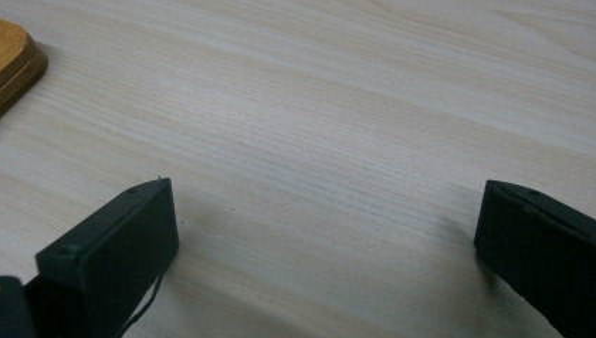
**Which is farther out, the point at (539, 209) or the point at (287, 51)?**
point at (287, 51)

**Which is farther out, the point at (505, 213) or the point at (12, 226)?**
point at (12, 226)

**Which is farther out, the point at (588, 186) or the point at (124, 57)?**
point at (124, 57)

**Measure how far the board at (16, 58) and the point at (246, 95) are from each other. Give it in millimetres.**
87

**distance from camera to the board at (16, 58), in millimetres?**
116

